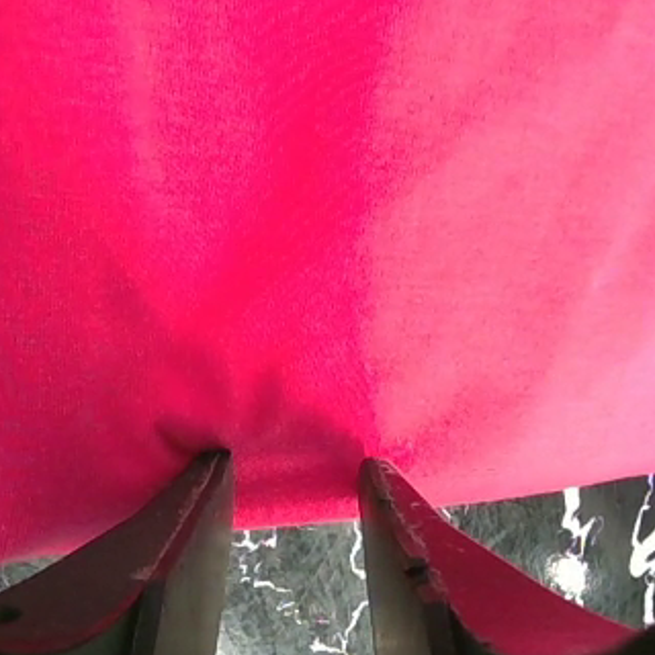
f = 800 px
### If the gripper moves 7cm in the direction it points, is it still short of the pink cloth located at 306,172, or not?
no

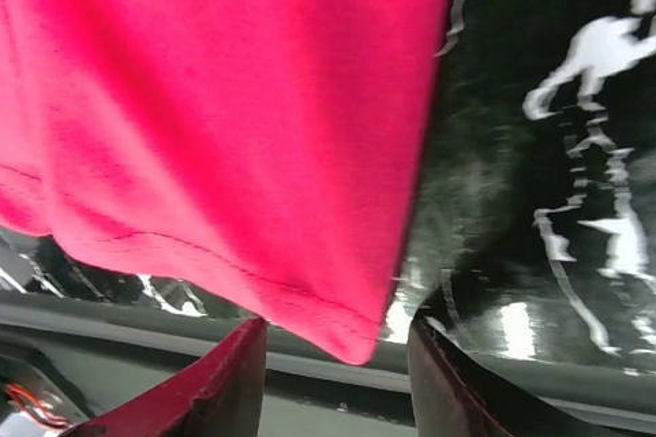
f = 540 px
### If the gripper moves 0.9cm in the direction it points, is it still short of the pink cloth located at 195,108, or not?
yes

